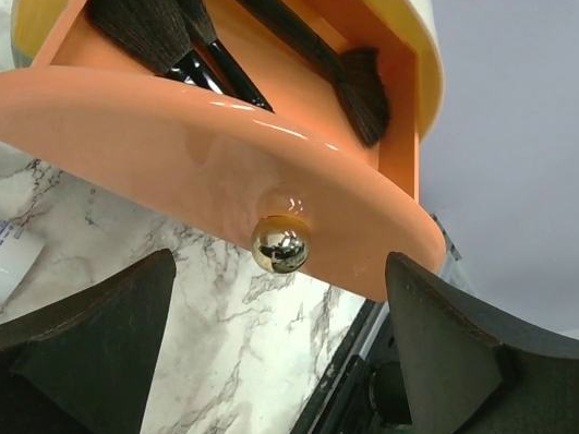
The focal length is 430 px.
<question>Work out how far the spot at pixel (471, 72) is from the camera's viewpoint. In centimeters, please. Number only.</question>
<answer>53.0</answer>
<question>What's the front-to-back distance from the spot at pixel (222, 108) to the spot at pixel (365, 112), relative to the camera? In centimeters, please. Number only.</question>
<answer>15.0</answer>
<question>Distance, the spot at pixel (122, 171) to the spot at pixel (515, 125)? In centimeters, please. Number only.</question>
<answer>53.8</answer>
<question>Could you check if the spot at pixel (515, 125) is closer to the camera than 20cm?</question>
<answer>No</answer>
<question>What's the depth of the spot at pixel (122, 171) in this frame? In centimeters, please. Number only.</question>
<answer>13.6</answer>
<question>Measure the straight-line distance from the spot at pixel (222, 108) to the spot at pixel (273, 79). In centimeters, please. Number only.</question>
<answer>12.0</answer>
